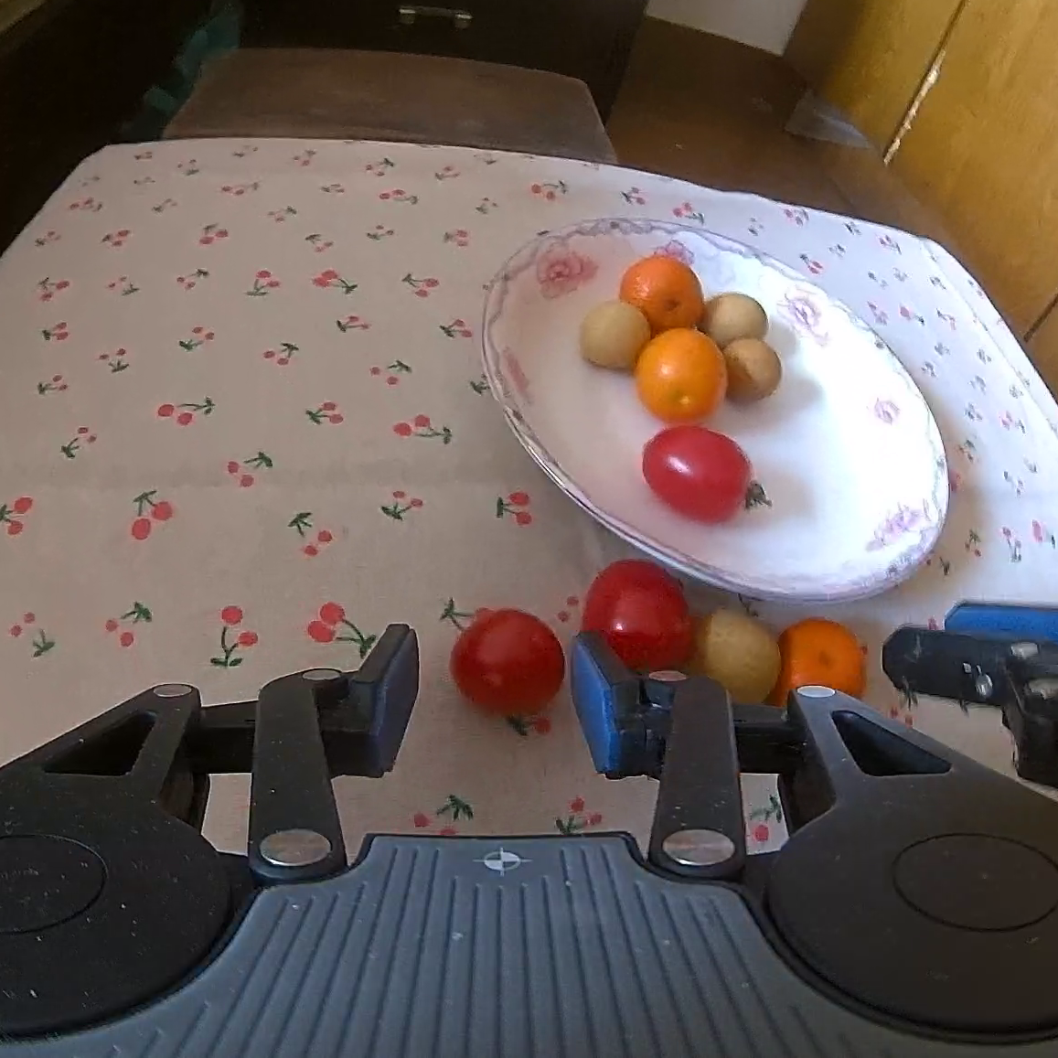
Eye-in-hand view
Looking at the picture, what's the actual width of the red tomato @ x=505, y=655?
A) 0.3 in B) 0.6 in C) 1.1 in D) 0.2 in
C)

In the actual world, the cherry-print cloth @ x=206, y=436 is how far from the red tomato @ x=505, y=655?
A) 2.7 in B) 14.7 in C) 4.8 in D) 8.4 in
C)

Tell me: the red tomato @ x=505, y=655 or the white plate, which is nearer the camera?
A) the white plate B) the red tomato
B)

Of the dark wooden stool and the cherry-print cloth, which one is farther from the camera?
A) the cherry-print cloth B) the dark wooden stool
B)

